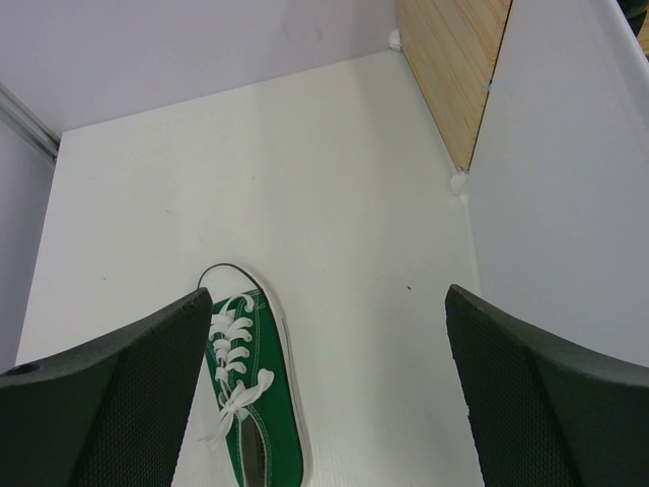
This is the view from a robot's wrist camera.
With respect to the gripper, is the green white-toed sneaker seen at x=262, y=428 located on the left or on the right? Answer: Left, that's it.
Determine the axial distance between the fingertips and the green white-toed sneaker. Answer: Estimated 19 millimeters.
